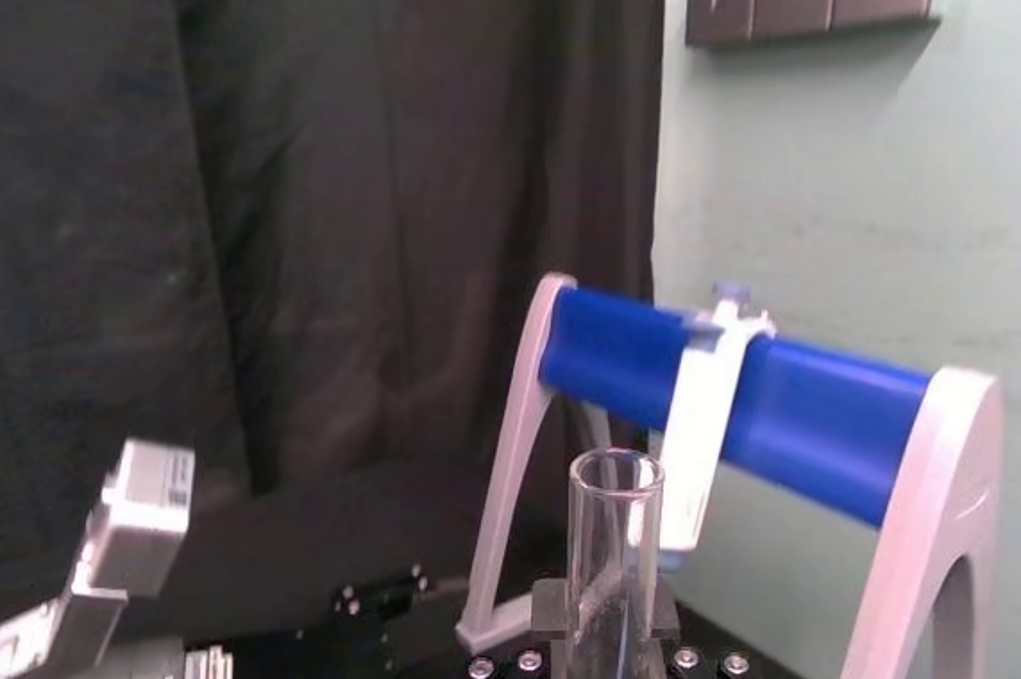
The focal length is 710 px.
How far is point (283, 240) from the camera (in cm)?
70.6
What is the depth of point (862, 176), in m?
0.689
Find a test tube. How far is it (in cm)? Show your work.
Pixel: (610, 572)
Edges: (568, 597), (654, 599)
Size in the image = sqrt((654 - 568)**2 + (599 - 597)**2) = 86 px
Real size ~ 1.6 cm
Depth = focal length * real size / size in the image = 710 * 1.6 / 86 = 13.2 cm
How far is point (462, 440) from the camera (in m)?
0.896
